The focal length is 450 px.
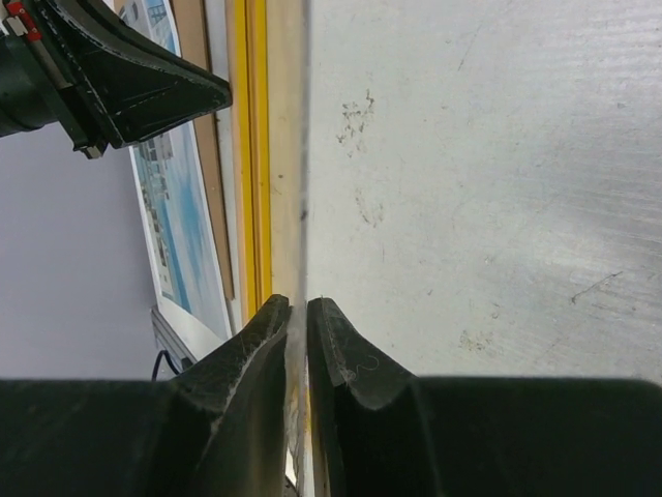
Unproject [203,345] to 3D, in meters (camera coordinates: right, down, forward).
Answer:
(-0.173, 0.131, 0.600)

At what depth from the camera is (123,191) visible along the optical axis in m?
0.76

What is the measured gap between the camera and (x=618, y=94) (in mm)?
140

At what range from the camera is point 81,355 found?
0.79 m

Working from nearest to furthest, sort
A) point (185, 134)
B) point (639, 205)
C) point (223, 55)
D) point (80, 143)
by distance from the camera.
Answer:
point (639, 205) → point (80, 143) → point (223, 55) → point (185, 134)

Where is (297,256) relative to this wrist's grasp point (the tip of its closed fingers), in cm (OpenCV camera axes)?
(-1.4, -1.2, 17.9)

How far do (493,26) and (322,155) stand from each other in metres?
0.13

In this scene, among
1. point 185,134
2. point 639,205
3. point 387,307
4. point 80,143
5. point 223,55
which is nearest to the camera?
point 639,205

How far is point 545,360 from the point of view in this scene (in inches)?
7.12

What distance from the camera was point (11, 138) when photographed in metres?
0.65

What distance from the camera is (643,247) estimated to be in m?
0.14

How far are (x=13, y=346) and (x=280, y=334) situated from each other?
0.81 meters

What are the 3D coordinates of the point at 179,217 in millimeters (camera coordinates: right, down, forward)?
(-189, -38, 551)

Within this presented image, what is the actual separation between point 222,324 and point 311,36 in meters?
0.34

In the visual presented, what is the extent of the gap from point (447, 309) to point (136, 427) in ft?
0.66

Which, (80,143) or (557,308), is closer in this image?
(557,308)

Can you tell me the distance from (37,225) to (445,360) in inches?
28.10

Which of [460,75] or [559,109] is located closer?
[559,109]

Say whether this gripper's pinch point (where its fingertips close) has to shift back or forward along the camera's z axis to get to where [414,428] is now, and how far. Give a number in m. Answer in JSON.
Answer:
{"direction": "back", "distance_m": 0.115}

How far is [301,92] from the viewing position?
10.86 inches

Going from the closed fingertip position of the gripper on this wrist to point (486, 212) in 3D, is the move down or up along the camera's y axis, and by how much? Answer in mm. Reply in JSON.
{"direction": "up", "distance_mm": 33}

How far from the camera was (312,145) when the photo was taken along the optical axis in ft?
0.92

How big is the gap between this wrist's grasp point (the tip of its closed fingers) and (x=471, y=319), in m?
0.10

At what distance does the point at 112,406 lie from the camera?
31 millimetres

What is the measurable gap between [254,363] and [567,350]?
0.14 meters

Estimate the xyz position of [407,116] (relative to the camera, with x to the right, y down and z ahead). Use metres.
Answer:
(0.035, -0.061, 0.211)
